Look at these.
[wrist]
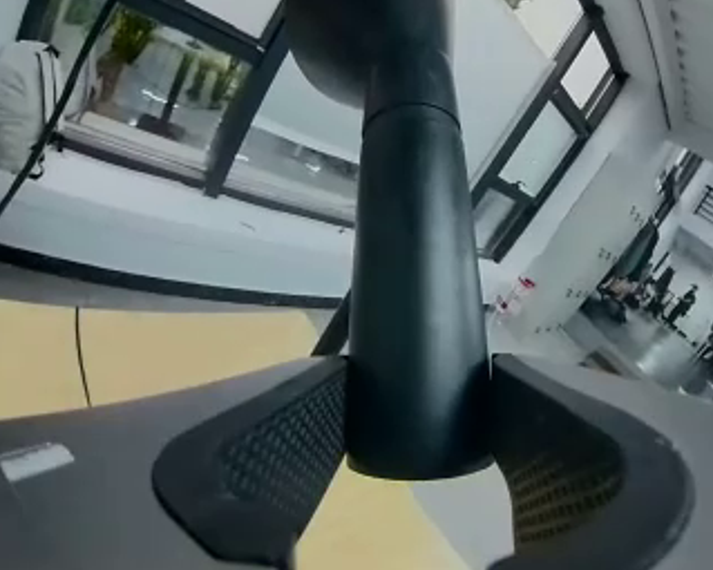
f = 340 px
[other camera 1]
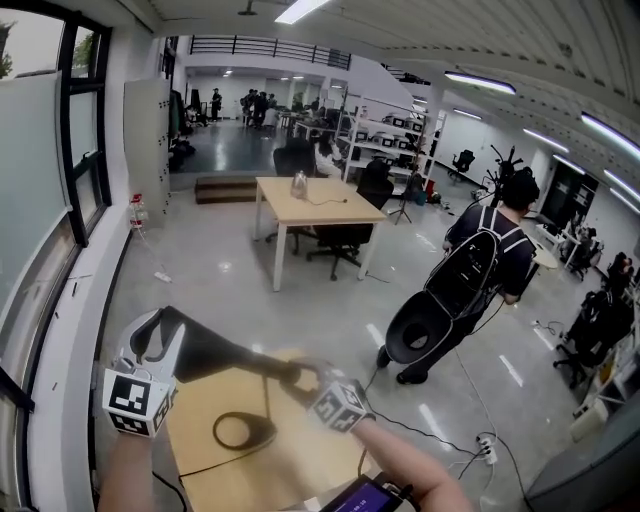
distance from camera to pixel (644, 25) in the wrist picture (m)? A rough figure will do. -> 1.3
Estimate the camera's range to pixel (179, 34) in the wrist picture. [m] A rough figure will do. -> 1.0
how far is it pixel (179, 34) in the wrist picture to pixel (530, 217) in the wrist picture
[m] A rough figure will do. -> 2.8
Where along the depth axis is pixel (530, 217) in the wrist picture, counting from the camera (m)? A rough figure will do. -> 2.7
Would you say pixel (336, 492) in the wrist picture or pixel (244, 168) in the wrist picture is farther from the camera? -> pixel (244, 168) in the wrist picture
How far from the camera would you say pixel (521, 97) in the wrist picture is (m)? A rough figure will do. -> 1.8
